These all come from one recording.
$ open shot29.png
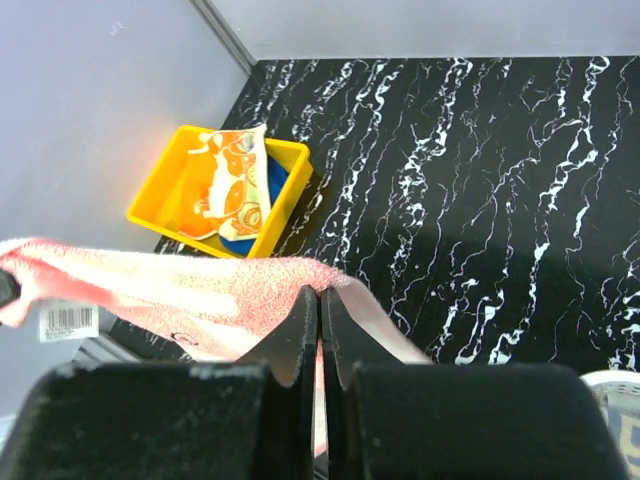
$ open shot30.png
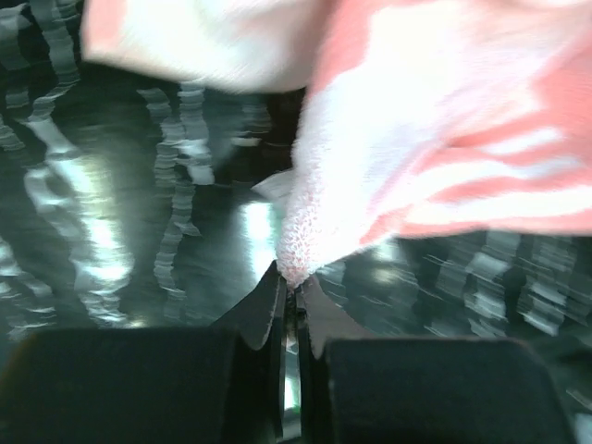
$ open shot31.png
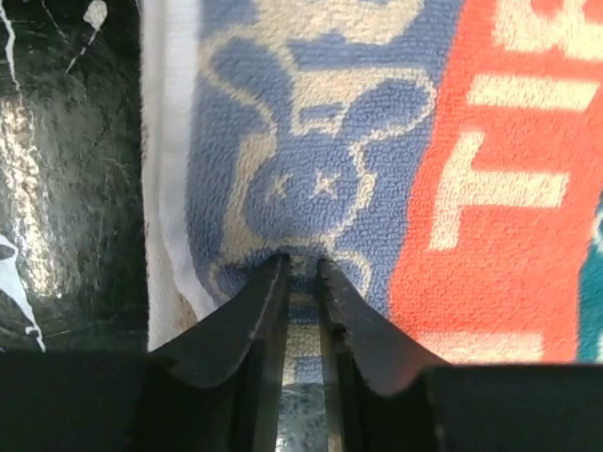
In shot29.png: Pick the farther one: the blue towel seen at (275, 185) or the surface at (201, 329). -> The blue towel seen at (275, 185)
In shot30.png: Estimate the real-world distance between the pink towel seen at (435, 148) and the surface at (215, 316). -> Roughly 13.3 cm
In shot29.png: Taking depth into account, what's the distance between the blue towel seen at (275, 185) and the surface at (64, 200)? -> Roughly 40.4 cm
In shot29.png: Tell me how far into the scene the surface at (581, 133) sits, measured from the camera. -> Roughly 57.1 cm
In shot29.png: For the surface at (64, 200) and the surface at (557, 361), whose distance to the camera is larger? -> The surface at (64, 200)
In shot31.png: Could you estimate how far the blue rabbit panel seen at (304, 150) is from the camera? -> Roughly 13.6 cm
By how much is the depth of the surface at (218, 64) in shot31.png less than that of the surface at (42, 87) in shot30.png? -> 5.8 cm
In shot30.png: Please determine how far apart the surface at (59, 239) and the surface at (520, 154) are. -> Roughly 25.0 cm
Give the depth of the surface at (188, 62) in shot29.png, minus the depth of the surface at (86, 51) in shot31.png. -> 74.4 cm
